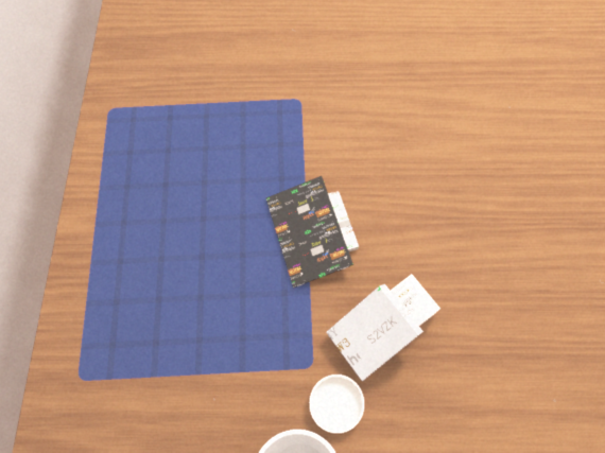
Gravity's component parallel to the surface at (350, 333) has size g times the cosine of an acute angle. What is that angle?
Approx. 61°.
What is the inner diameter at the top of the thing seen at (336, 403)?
Approx. 0.053 m.
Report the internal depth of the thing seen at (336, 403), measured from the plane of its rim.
Approx. 0.010 m.
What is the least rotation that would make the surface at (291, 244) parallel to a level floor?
Approx. 13°.
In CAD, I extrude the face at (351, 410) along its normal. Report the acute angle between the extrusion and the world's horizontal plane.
Approx. 90°.
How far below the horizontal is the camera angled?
Approx. 70°.
